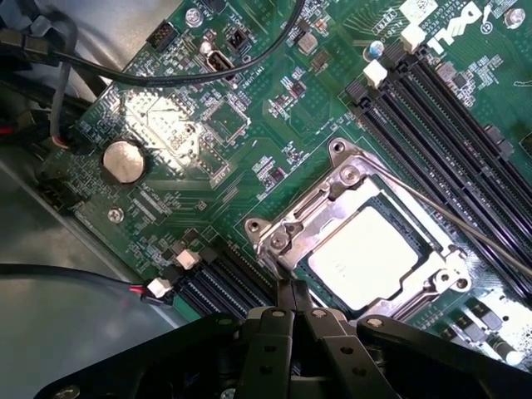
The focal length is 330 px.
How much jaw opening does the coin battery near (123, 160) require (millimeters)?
Approximately 22 mm.
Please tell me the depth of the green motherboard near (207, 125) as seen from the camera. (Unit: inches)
6.1 in from the camera.
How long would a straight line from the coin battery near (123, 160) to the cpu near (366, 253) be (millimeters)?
approx 124 mm
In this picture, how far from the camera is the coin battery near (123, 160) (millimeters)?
155 mm from the camera.
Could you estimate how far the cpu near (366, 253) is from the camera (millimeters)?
Its depth is about 156 mm.
